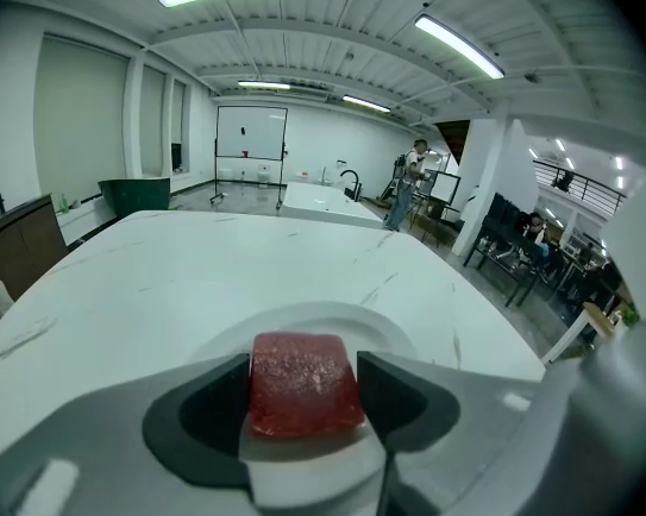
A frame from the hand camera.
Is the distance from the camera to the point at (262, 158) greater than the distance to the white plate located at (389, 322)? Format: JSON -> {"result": true}
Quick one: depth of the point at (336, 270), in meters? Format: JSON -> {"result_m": 0.247}
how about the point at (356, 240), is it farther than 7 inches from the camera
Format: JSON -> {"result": true}
